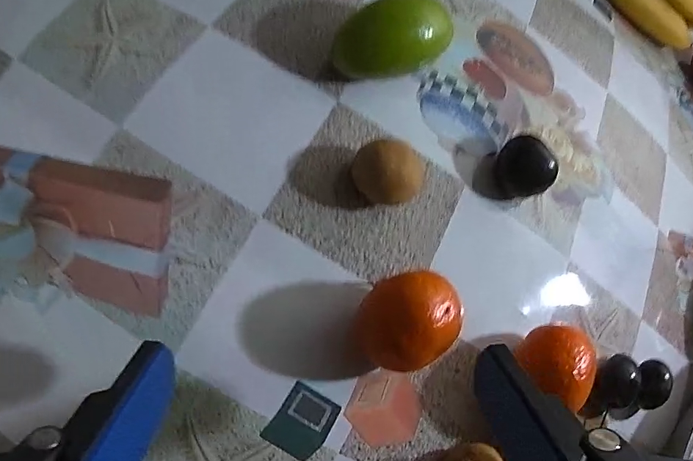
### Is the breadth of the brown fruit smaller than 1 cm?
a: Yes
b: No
b

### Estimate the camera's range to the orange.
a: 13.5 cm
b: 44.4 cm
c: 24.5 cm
a

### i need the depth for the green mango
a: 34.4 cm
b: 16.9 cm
b

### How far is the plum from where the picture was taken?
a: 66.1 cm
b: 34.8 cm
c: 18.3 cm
c

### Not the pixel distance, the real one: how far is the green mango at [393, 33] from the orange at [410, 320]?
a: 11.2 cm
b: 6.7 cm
a

